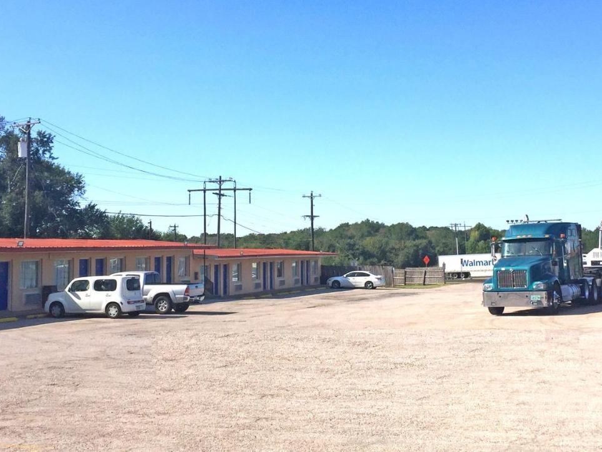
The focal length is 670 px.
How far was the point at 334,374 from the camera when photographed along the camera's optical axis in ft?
41.3

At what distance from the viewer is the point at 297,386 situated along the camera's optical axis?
11.5 metres

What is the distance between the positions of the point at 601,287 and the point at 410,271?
3819 centimetres

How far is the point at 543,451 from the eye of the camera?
7.39m

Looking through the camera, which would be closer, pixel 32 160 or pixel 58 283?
pixel 58 283

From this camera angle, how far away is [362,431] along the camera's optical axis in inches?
332

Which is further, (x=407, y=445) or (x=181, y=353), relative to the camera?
(x=181, y=353)

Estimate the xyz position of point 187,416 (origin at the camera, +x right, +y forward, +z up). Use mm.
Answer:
(-1581, 9369, -2656)

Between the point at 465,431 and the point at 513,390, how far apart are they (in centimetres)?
284

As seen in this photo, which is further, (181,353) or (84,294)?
(84,294)

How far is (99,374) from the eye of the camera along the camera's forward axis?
12828 millimetres

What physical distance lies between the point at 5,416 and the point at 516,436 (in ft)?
22.5

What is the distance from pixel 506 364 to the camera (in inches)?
521

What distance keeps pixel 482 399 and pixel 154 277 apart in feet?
66.3

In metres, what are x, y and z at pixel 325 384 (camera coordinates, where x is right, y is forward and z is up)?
(0.42, 11.58, -2.74)

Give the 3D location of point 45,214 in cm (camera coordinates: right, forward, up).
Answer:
(-2296, 6045, 103)

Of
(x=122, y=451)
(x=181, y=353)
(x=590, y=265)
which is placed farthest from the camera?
(x=590, y=265)

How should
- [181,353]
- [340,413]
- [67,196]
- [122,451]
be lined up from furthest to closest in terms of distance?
[67,196] > [181,353] > [340,413] > [122,451]

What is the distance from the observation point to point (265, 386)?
37.9ft

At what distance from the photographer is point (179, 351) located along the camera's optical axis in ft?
52.2

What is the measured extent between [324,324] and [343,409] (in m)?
12.9

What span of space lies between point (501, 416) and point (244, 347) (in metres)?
8.45

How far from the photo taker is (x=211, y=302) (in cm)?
3656
